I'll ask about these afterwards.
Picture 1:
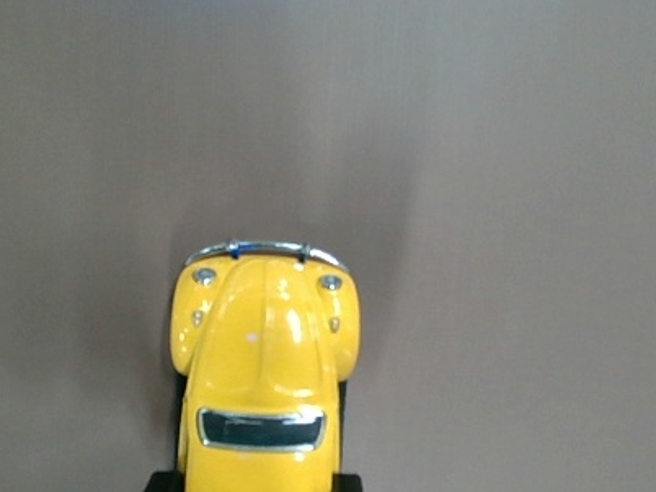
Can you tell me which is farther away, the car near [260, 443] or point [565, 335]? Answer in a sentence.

In terms of distance to the camera, between the car near [260, 443] and point [565, 335] the larger belongs to point [565, 335].

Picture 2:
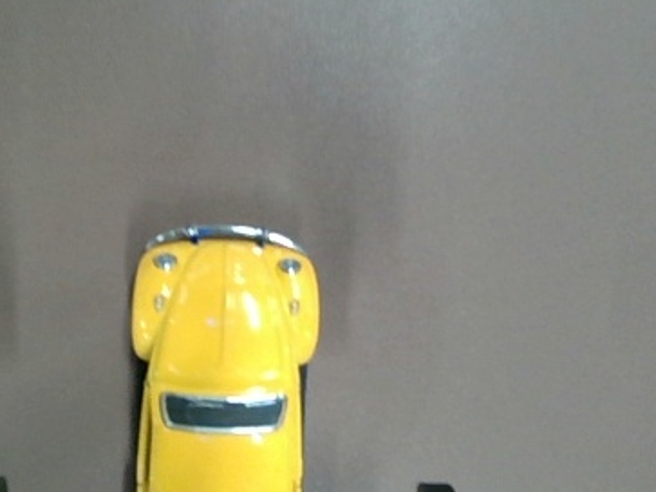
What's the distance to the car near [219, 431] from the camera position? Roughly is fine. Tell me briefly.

The car near [219, 431] is at a depth of 6 inches.

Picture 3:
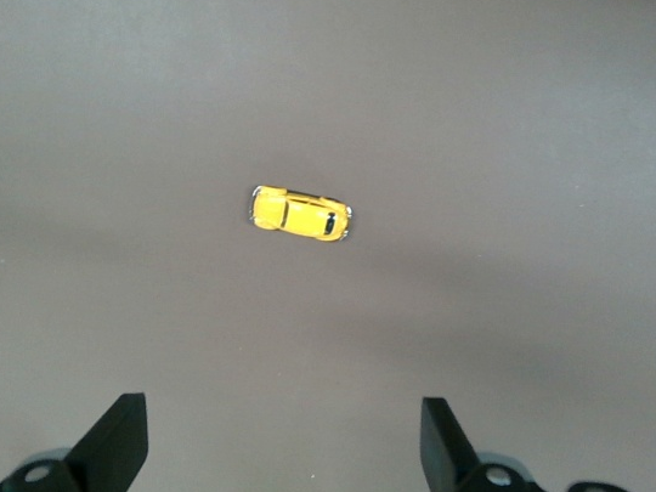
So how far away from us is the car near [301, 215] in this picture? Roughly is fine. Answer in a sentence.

Seen from the camera, the car near [301, 215] lies at a depth of 20 inches.

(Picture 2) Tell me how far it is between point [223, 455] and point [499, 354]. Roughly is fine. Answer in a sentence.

In the real scene, point [223, 455] and point [499, 354] are separated by 3 inches, point to point.

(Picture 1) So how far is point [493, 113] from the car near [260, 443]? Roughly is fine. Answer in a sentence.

The estimated distance from the car near [260, 443] to point [493, 113] is 4 inches.

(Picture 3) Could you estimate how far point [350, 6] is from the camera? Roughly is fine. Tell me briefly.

From the lens, point [350, 6] is about 19 inches away.

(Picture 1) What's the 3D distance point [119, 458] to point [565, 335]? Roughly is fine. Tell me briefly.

Point [119, 458] and point [565, 335] are 5 inches apart.

